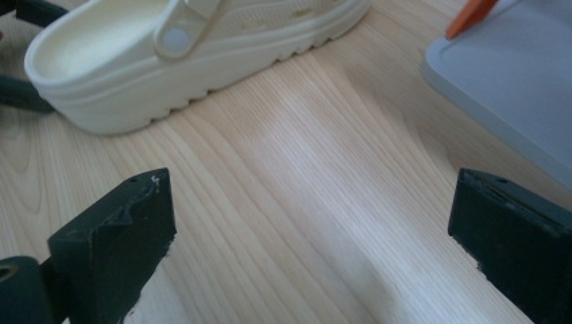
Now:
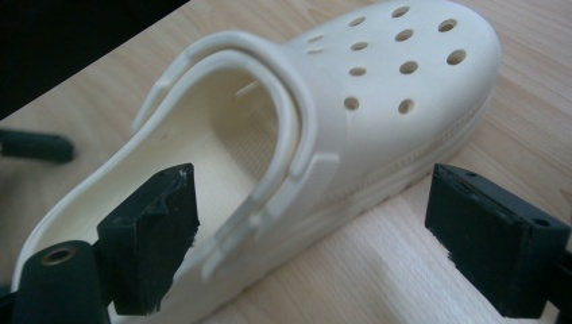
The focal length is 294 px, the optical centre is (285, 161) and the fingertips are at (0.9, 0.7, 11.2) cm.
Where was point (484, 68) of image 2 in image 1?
out of view
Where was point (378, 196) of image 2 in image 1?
[290, 45]
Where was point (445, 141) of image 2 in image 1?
[337, 4]
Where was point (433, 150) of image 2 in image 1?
[327, 11]
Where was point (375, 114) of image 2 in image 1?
out of view
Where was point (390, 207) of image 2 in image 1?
[305, 64]
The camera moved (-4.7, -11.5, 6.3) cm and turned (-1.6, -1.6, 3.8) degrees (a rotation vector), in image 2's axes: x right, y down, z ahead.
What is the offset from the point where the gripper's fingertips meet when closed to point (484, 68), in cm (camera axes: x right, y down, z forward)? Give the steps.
In image 1: out of view, so can't triangulate
Depth ≈ 13.4 cm
Right of the camera = (x - centre x) · depth / focal length = (484 - 285) · 13.4 / 294 = 9.1 cm
Down from the camera = (y - centre y) · depth / focal length = (68 - 161) · 13.4 / 294 = -4.2 cm
Offset = (right, down, depth) - fingertips = (9.1, -4.2, 13.4) - (0.9, 0.7, 11.2) = (8.2, -4.9, 2.2) cm
Is that point where the fingertips would close? no
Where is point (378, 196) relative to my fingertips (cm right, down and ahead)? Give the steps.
In image 1: (290, 45)
Lens distortion: small
With the camera's turn undone = (290, 45) rotated by (1.6, 1.6, -3.8) degrees = (290, 35)
Parallax in y = 35 - 196 = -161 px
Pixels from centre = 35 - 161 = -126 px
Depth = (focal length · move down - pixels from centre · move ahead) / parallax = (294 · (-11.5) - (-126) · 6.3) / (-161) = (-3381 - (-793.8)) / (-161) = -2587.2 / (-161) = 16.1 cm
Right of the camera = (x - centre x) · depth / focal length = (378 - 285) · 16.1 / 294 = 5.1 cm
Down from the camera = (y - centre y) · depth / focal length = (196 - 161) · 16.1 / 294 = 1.9 cm
Offset = (right, down, depth) - fingertips = (5.1, 1.9, 16.1) - (0.9, 0.7, 11.2) = (4.2, 1.2, 4.9) cm
Is that point where the fingertips would close? no
